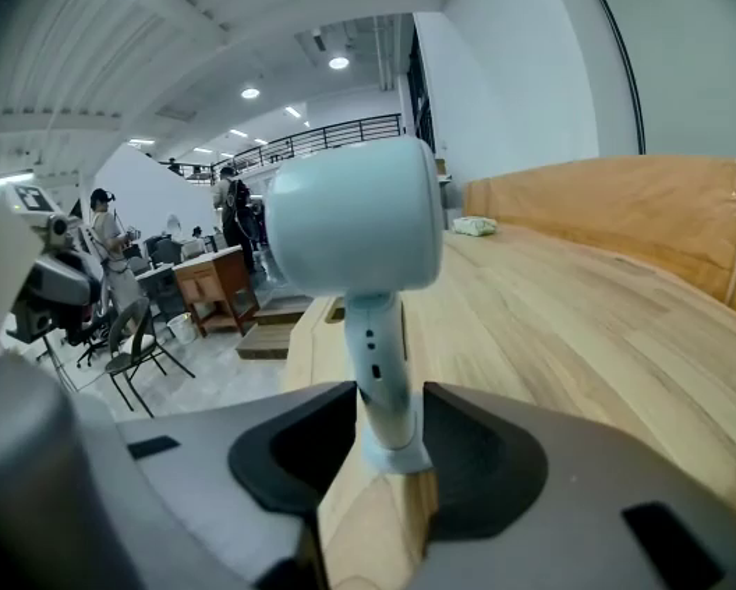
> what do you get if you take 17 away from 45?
28
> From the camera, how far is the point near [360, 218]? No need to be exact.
66 millimeters
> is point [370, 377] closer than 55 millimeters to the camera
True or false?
False
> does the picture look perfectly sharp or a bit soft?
a bit soft
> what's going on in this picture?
a gripper is around the handle of a light blue device at a wooden tabletop, with people, desks and a folding chair in a big white room behind it.
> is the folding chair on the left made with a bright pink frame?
no, its frame is dark
